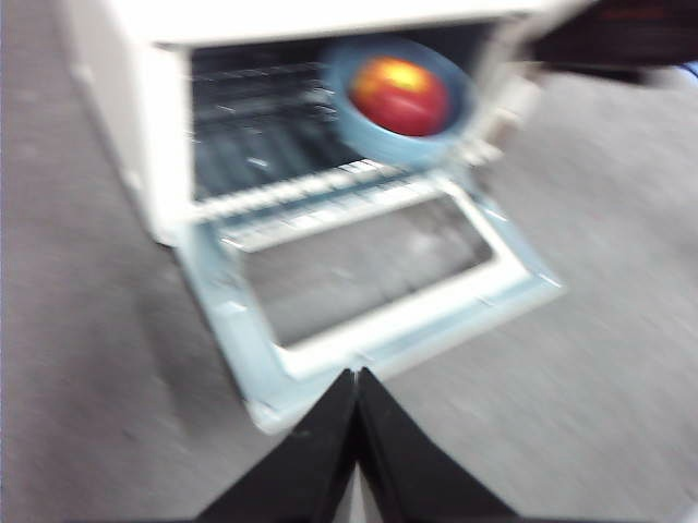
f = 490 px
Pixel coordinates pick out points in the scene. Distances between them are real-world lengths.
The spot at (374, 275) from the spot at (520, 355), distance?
150mm.
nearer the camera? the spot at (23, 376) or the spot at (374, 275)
The spot at (23, 376).
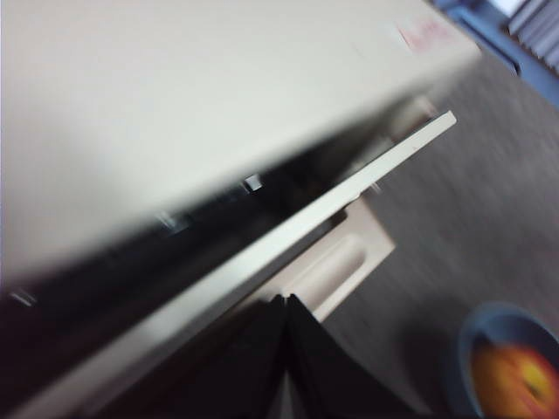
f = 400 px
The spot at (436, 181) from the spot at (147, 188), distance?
424mm.
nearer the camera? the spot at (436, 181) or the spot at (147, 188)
The spot at (147, 188).
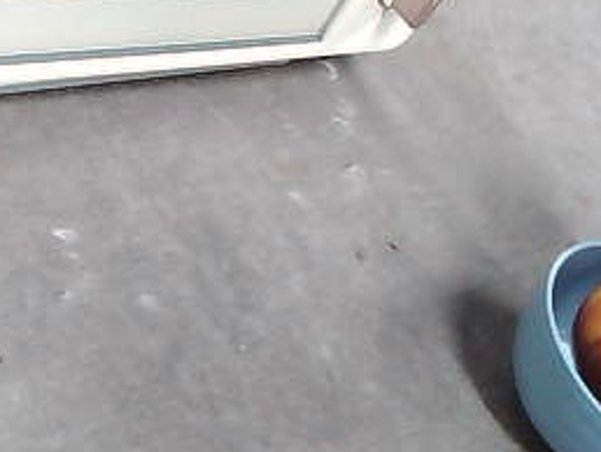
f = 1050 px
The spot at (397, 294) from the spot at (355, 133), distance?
104mm.
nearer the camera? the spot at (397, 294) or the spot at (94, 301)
The spot at (94, 301).
